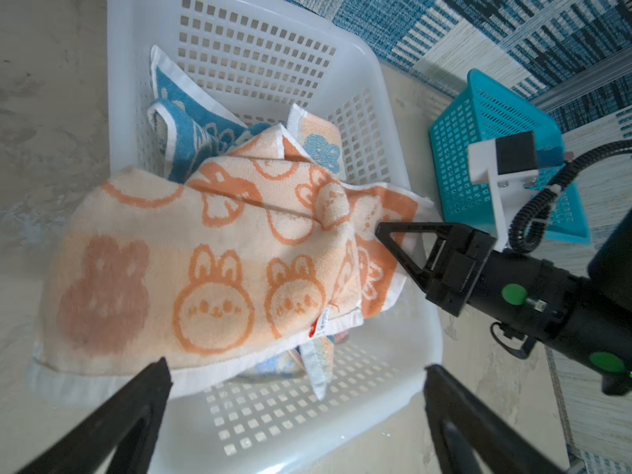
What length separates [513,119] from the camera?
1.884 feet

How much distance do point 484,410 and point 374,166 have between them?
263 millimetres

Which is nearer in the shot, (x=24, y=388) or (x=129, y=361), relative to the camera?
(x=129, y=361)

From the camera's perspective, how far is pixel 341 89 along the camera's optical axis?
32.7cm

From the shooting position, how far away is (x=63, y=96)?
0.224 metres

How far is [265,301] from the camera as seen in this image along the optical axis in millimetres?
172

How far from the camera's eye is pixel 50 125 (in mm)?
215

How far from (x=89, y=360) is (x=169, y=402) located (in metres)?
0.060

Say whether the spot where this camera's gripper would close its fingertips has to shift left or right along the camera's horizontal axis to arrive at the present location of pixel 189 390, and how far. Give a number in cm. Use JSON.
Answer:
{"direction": "left", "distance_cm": 6.2}

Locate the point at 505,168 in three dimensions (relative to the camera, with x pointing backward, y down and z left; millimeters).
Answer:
(-228, -52, -153)

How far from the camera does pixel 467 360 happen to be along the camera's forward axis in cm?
45.8

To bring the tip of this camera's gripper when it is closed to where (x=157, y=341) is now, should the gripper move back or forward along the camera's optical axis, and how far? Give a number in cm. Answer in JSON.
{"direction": "forward", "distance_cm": 4.1}

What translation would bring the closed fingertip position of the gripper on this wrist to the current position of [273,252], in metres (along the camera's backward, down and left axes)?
(-0.090, -0.038, 0.022)

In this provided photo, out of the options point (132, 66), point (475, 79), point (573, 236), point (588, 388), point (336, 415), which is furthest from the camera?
point (588, 388)

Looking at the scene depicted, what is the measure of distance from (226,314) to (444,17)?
1.957ft

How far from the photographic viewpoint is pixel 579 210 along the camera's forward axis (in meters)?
0.586

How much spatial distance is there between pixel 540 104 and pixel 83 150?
91.9 cm

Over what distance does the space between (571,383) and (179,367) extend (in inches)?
31.91

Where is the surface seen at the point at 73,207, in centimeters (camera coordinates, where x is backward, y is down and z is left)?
(-21.4, -2.4, 21.1)

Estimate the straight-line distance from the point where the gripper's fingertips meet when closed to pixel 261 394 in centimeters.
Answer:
13.2

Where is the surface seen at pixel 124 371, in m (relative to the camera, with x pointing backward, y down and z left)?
(-0.129, 0.064, 0.098)

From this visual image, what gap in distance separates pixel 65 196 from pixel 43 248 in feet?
0.144

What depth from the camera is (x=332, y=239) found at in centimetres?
20.4

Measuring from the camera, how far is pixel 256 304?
169 mm

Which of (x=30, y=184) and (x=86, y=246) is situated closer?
(x=86, y=246)

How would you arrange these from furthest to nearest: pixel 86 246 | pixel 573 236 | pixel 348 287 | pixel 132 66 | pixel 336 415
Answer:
1. pixel 573 236
2. pixel 348 287
3. pixel 336 415
4. pixel 132 66
5. pixel 86 246

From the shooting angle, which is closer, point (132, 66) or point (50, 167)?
point (132, 66)
